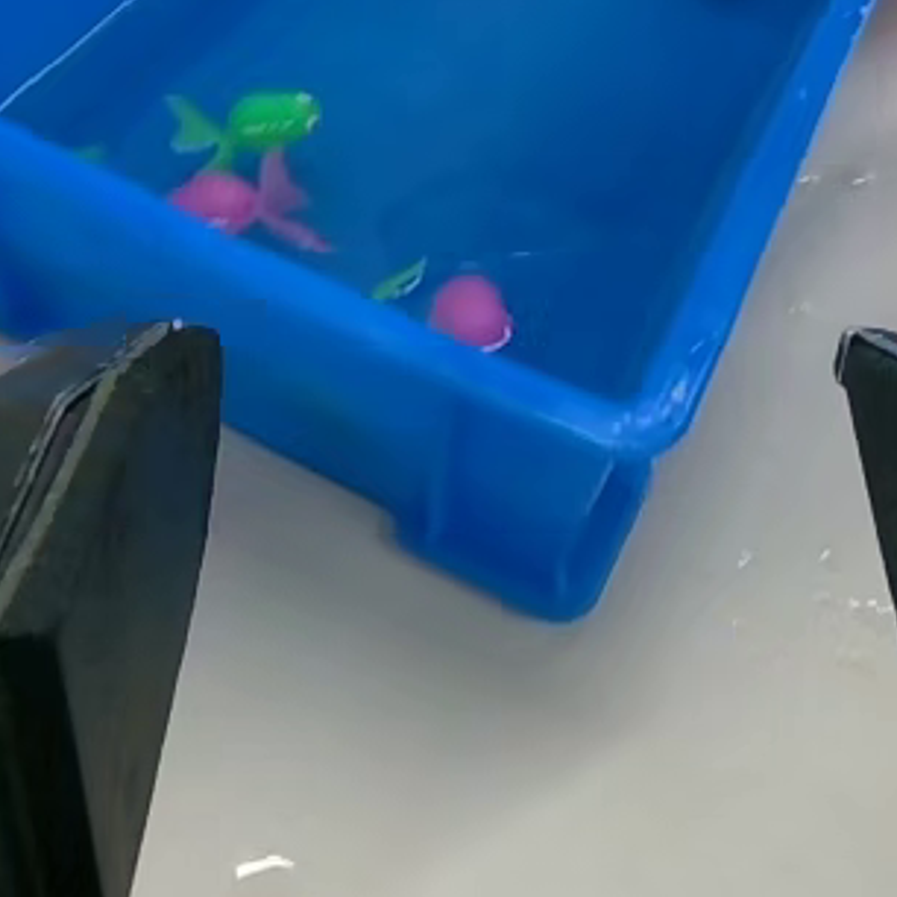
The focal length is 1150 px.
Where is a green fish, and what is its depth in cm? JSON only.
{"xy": [271, 121], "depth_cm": 27.7}
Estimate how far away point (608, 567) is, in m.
0.231
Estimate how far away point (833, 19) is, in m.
0.247
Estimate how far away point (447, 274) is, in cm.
26.6
